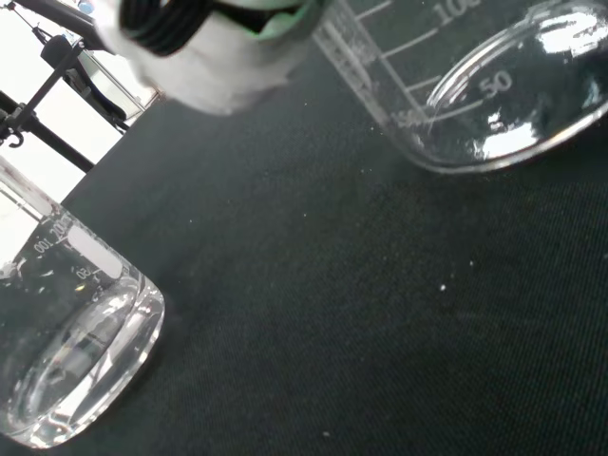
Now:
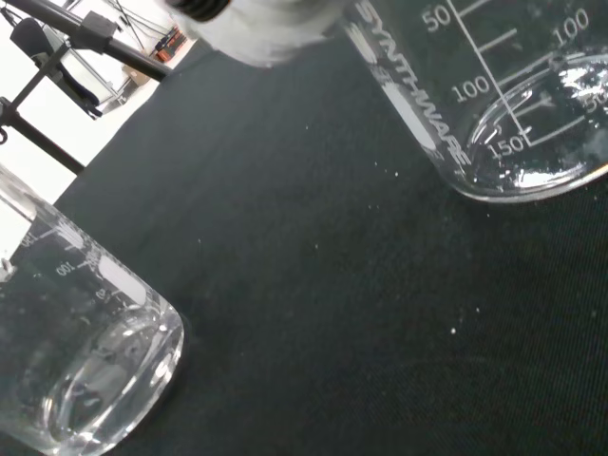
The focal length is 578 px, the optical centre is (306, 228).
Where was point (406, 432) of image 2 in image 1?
[383, 400]
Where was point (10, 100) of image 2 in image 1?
[26, 103]
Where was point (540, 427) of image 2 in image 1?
[537, 386]
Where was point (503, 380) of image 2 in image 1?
[495, 336]
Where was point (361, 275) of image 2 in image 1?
[348, 239]
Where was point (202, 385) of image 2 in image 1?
[176, 363]
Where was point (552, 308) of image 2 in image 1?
[555, 254]
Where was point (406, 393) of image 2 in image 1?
[386, 358]
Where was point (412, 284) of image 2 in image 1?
[401, 243]
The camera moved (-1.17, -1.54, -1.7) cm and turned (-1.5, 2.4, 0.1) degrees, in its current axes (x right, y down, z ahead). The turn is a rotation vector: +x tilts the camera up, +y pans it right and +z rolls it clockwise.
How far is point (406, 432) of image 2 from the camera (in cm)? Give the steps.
In image 1: (383, 400)
Lens distortion: small
Corrected for the turn = (383, 400) rotated by (1.5, -2.4, -0.1) degrees = (358, 383)
Shift in y = 383 - 432 = -49 px
Pixels from centre = 383 - 228 = 155 px
Depth = (focal length · move down - pixels from centre · move ahead) / shift = (578 · (-1.54) - 155 · (-1.7)) / (-49) = (-890.12 - (-263.5)) / (-49) = -626.62 / (-49) = 12.8 cm
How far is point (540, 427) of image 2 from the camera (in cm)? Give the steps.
In image 1: (537, 386)
Lens distortion: small
Corrected for the turn = (537, 386) rotated by (1.5, -2.4, -0.1) degrees = (508, 367)
Shift in y = 367 - 427 = -60 px
Pixels from centre = 367 - 228 = 139 px
Depth = (focal length · move down - pixels from centre · move ahead) / shift = (578 · (-1.54) - 139 · (-1.7)) / (-60) = (-890.12 - (-236.3)) / (-60) = -653.82 / (-60) = 10.9 cm
